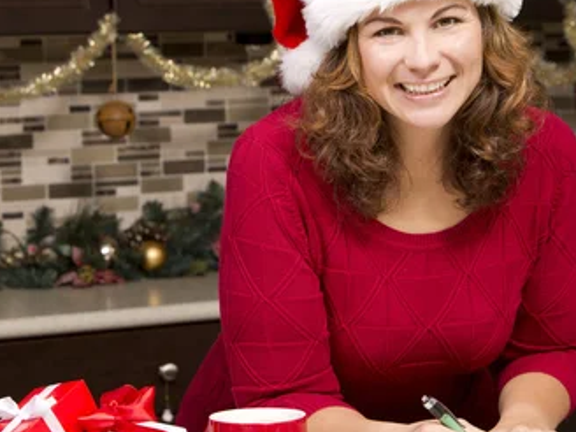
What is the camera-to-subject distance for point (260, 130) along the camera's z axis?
3.42 m

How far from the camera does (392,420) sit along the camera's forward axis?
11.9 feet

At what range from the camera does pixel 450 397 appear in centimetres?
369

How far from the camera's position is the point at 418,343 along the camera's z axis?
136 inches

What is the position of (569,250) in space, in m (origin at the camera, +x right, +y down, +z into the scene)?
(0.39, 0.05, 3.56)

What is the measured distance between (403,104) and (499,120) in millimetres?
232

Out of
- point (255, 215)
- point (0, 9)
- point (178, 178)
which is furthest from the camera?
point (178, 178)

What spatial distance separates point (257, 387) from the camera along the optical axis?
3210 millimetres

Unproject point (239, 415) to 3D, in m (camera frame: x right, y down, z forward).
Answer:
(-0.05, 0.22, 2.79)

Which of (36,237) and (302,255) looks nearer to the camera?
(302,255)

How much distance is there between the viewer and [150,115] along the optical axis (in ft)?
20.5

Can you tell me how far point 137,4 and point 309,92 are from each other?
6.79ft

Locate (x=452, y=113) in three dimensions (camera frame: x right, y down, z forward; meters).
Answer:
(0.21, -0.13, 3.27)

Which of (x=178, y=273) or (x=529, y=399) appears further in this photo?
(x=178, y=273)

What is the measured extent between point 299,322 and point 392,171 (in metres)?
0.34

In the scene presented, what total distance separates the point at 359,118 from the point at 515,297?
1.13ft

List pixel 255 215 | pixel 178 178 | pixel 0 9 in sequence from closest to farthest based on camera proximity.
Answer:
pixel 255 215, pixel 0 9, pixel 178 178

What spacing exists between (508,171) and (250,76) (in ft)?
7.81

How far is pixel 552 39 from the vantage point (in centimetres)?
671

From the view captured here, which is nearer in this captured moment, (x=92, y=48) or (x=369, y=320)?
(x=369, y=320)

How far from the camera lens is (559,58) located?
674 cm

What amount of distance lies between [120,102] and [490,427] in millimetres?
2304

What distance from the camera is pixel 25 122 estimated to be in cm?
604
